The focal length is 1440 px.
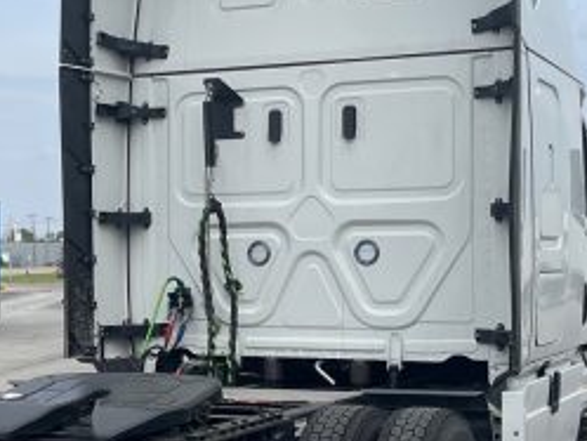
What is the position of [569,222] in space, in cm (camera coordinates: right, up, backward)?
(155, -2, -832)

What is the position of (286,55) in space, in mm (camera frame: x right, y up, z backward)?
(-41, 859, -7586)

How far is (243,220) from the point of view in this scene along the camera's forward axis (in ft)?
24.9

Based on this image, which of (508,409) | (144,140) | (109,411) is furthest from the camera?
(144,140)

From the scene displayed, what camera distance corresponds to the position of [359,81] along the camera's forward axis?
745cm

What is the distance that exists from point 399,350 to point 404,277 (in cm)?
37

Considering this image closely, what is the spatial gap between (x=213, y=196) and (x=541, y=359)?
1878 millimetres

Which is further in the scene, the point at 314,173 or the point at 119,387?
the point at 314,173

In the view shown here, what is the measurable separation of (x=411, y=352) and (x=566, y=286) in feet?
4.29

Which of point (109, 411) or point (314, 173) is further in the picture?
point (314, 173)

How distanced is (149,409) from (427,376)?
222cm

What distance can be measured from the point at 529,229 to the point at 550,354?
1.00m

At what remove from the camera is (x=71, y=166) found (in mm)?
7574

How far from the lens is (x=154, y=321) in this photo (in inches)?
303

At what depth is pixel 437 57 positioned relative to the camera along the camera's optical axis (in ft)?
24.1

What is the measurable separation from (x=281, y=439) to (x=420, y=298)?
1.31 meters

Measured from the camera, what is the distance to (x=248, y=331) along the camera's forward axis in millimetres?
7597

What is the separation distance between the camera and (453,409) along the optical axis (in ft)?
23.3

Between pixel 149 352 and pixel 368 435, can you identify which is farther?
pixel 149 352

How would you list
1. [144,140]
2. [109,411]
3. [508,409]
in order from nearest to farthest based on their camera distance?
1. [109,411]
2. [508,409]
3. [144,140]

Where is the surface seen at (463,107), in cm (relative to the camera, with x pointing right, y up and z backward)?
(84, 56, -729)

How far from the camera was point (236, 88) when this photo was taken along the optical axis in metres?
7.66

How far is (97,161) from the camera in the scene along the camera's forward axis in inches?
302
